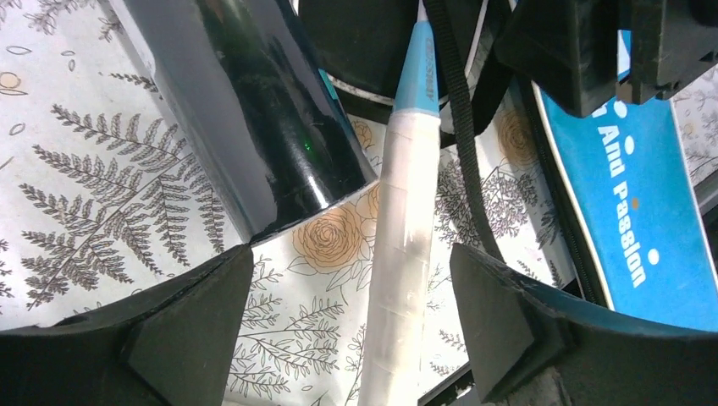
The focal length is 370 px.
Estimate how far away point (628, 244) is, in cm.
23.2
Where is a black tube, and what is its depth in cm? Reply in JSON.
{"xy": [254, 110], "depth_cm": 13.2}
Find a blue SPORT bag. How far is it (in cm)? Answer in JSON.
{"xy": [631, 194], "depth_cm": 23.4}
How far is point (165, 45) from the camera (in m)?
0.130
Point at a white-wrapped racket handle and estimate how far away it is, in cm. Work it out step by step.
Pixel: (400, 271)
Endpoints: (373, 256), (429, 262)
Apparent size = √((429 − 373)² + (262 − 256)²) = 56 px
True size ≈ 2.4 cm
Depth = focal length × true size ÷ apparent size = 370 × 2.4 ÷ 56 = 15.9 cm
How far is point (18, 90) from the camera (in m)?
0.159
